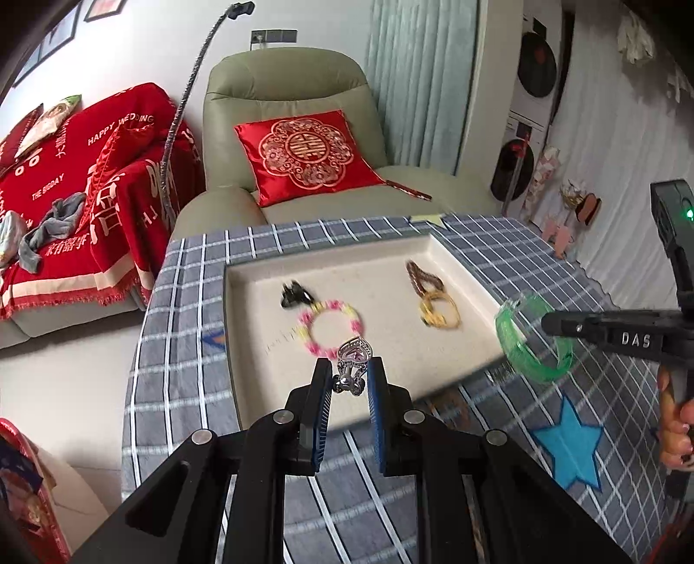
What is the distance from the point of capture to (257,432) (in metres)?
0.07

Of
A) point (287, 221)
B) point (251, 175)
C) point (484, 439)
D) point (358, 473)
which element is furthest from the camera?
point (251, 175)

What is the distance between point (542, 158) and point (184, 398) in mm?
2317

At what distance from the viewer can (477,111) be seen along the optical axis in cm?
82.7

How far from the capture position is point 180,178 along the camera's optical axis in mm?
919

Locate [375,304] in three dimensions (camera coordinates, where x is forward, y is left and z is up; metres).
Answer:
(0.302, -0.029, -0.009)

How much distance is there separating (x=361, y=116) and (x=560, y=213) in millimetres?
1762

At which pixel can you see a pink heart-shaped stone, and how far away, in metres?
[352,367], 0.129 metres

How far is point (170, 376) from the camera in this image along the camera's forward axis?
0.700 feet

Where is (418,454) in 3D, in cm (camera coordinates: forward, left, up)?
(6.3, -1.9, -4.4)

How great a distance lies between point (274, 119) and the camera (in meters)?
0.78

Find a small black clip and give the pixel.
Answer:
[296,295]

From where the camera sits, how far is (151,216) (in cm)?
57.9

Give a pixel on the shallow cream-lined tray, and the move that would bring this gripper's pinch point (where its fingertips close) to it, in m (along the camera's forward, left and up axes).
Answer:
(243, 356), offset (0.107, 0.102, -0.022)

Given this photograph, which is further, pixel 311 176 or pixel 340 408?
pixel 311 176

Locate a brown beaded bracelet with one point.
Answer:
[422,278]

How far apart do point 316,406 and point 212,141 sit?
106.6 cm

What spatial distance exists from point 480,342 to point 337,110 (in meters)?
1.03

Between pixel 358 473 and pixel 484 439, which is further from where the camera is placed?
pixel 358 473

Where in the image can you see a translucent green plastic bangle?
(531, 343)

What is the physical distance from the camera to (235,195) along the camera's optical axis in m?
0.68

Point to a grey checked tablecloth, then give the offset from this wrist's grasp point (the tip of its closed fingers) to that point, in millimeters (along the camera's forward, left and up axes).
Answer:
[512,243], offset (333, -329, 142)

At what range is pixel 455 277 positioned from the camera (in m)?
0.35
